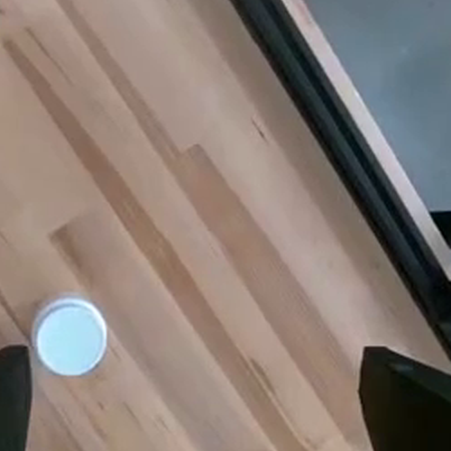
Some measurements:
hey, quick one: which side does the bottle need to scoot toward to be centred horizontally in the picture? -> right
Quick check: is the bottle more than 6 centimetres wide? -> no
